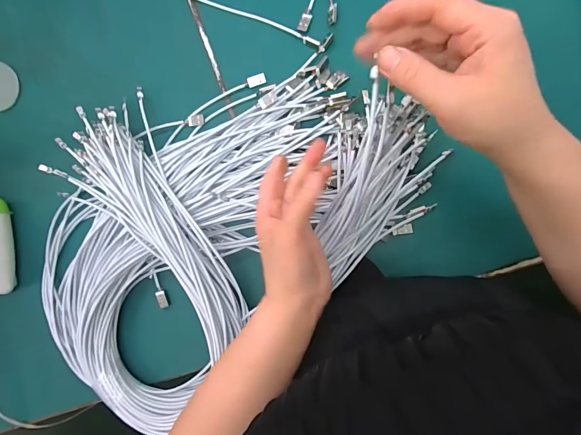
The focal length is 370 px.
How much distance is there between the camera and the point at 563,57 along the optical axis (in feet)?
1.392

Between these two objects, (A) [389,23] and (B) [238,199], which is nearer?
(A) [389,23]

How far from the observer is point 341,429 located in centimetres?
19.7

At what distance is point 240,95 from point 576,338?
1.285ft

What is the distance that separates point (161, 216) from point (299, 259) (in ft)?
0.624

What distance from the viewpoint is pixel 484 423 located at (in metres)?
0.171

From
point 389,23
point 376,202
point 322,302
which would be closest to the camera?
point 389,23

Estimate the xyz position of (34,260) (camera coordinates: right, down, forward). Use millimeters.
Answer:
(-354, 60, 494)

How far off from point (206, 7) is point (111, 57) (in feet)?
0.652

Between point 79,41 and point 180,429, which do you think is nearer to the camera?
point 180,429

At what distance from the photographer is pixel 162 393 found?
0.436 meters

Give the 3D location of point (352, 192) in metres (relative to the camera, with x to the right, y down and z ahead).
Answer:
(0.065, -0.027, 0.394)

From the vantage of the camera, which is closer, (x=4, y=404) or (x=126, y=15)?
(x=4, y=404)

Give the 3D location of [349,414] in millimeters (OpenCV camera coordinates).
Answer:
(32, 107, 201)

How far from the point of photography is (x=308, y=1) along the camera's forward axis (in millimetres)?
439

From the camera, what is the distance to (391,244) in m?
0.424

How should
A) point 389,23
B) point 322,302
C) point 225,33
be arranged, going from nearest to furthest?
1. point 389,23
2. point 322,302
3. point 225,33

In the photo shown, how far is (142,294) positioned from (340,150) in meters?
0.301

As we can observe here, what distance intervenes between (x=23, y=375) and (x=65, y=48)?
462 millimetres

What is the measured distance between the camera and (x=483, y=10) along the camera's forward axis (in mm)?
207

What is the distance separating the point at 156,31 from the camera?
57.7cm

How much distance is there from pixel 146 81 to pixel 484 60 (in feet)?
1.756

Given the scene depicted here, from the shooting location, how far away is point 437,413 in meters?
0.182
